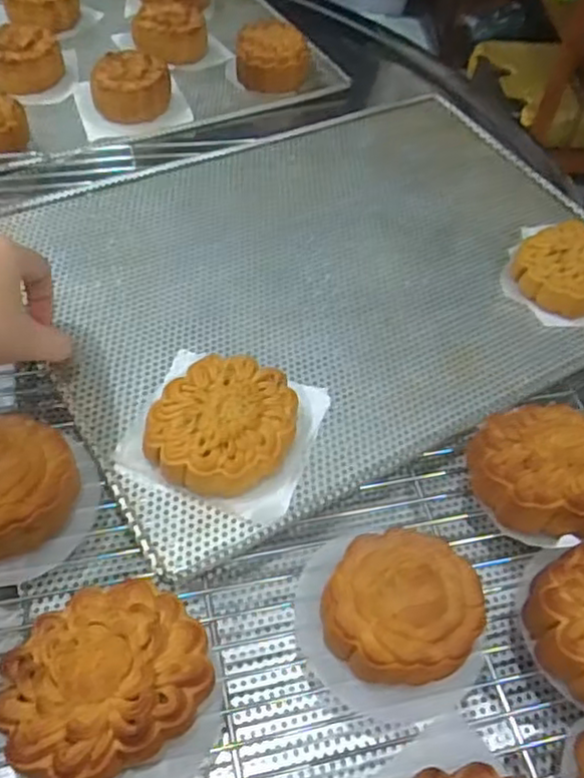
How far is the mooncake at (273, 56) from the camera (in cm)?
70.7
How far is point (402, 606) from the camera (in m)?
0.313
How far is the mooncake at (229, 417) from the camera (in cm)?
39.3
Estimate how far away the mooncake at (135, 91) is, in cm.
64.8
